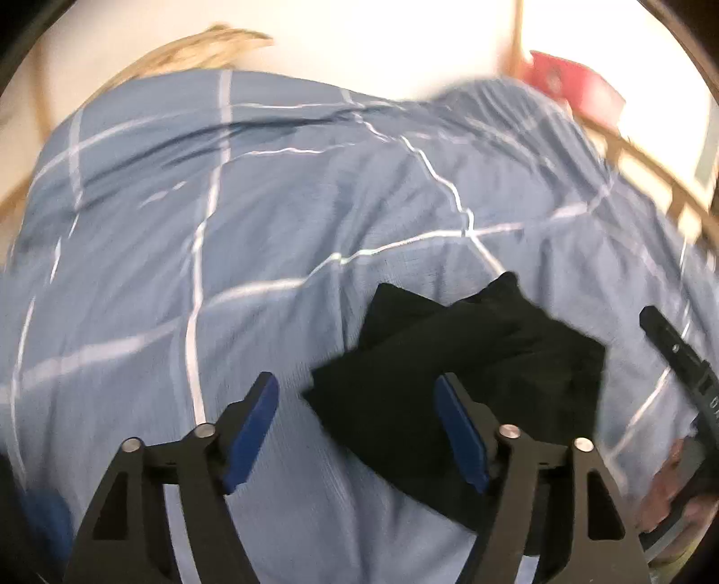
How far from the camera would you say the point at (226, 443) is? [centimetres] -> 6.7 centimetres
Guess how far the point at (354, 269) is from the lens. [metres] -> 0.249 metres
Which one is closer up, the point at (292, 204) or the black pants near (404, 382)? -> the black pants near (404, 382)
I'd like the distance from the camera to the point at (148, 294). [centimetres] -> 21.1 centimetres
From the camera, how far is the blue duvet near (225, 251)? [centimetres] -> 24.3 centimetres
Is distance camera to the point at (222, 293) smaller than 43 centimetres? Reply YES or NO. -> YES
